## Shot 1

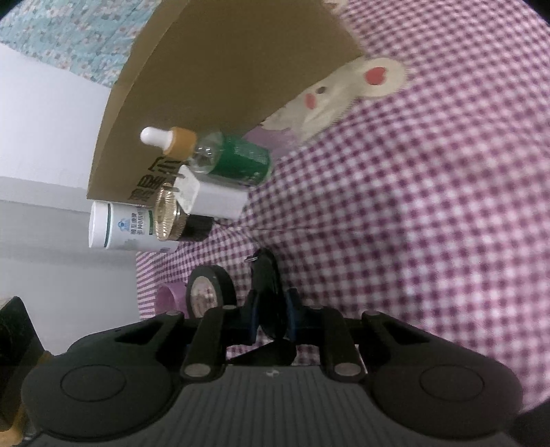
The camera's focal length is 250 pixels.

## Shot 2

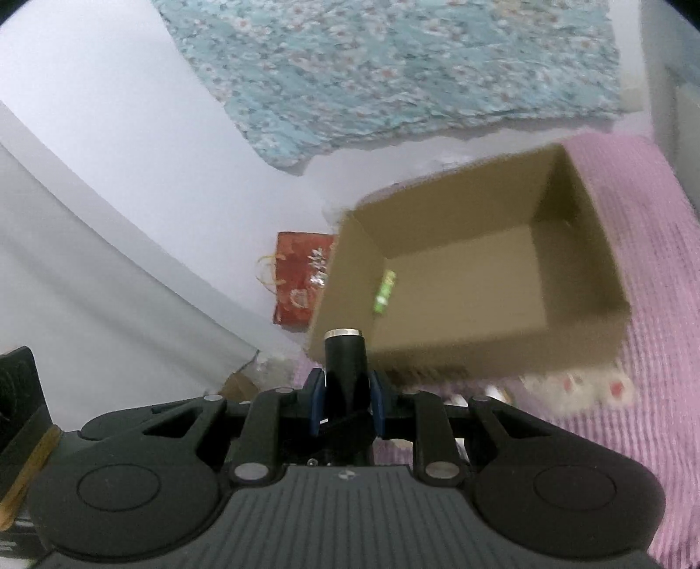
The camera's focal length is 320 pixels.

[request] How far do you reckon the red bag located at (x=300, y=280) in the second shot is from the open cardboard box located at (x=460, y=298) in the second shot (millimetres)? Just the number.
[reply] 610
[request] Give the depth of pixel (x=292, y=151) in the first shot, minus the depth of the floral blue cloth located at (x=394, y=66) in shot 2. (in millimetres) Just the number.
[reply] -557
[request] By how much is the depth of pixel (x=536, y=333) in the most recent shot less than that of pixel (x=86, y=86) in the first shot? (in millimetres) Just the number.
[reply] 535
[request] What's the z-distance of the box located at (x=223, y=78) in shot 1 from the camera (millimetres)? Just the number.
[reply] 148
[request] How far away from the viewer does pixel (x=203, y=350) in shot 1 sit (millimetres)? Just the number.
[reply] 65
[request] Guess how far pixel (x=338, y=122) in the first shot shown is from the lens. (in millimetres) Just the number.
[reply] 150
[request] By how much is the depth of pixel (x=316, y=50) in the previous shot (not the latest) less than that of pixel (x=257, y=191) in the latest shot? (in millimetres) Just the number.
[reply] 920
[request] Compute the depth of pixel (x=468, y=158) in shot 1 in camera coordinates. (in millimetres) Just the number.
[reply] 95
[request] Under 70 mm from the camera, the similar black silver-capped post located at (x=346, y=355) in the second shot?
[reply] no
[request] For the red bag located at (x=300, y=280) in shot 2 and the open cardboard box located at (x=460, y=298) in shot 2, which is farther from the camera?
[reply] red bag
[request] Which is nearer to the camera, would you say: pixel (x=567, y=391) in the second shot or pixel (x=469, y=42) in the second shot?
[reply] pixel (x=567, y=391) in the second shot
